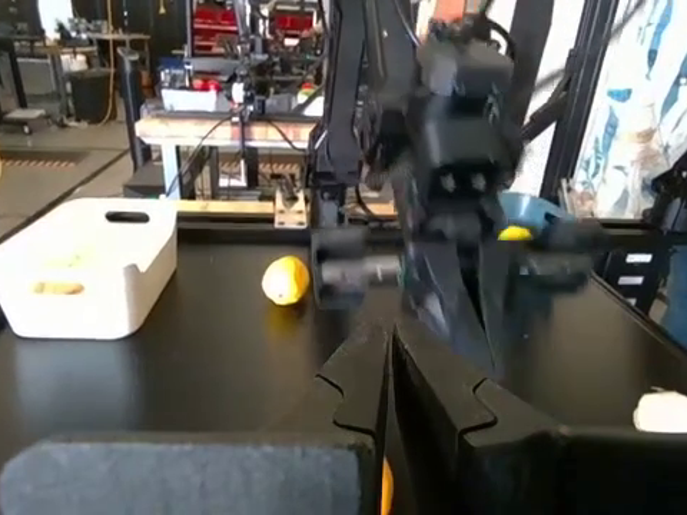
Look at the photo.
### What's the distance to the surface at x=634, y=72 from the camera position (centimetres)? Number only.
277.5

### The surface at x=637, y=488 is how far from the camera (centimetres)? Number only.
3.5

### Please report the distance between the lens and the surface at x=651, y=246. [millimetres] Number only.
778

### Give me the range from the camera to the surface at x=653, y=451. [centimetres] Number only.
3.5

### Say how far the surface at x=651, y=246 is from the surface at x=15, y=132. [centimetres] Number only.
602.4

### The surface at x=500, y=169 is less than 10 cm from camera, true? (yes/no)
No

